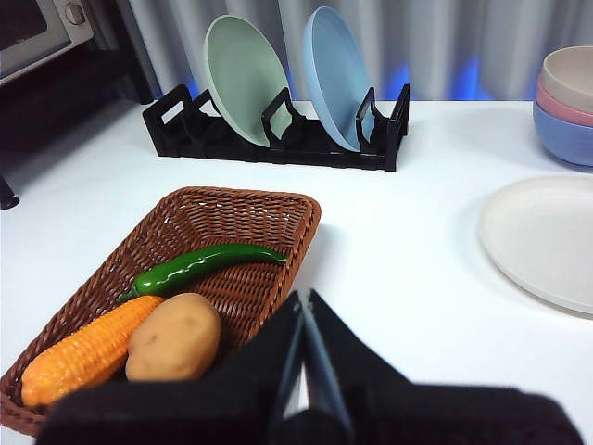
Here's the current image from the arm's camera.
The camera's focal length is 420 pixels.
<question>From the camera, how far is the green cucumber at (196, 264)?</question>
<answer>approximately 43.4 cm</answer>
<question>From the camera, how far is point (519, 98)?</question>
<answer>approximately 72.3 cm</answer>
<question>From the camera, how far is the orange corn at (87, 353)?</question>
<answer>approximately 32.7 cm</answer>
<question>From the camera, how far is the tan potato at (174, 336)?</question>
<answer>approximately 33.0 cm</answer>
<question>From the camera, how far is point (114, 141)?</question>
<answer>approximately 79.7 cm</answer>
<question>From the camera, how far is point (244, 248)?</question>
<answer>approximately 45.4 cm</answer>
